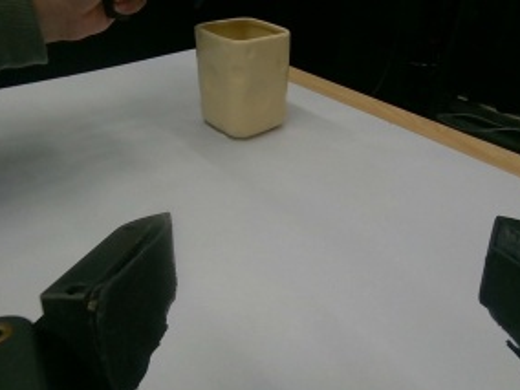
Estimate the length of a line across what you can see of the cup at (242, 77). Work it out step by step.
Actual size ≈ 9.9 cm
Opposite edges: (198, 77), (288, 77)
Apparent size = 288 − 198 = 90 px
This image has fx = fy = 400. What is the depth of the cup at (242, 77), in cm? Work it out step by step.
Distance = focal length × actual size ÷ apparent size = 400 × 9.9 ÷ 90 = 44.0 cm
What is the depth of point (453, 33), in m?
1.500
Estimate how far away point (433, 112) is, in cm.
183.3
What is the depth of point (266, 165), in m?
0.419
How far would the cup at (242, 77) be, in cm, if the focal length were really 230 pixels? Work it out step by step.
Distance = focal length × actual size ÷ apparent size = 230 × 9.9 ÷ 90 = 25.3 cm
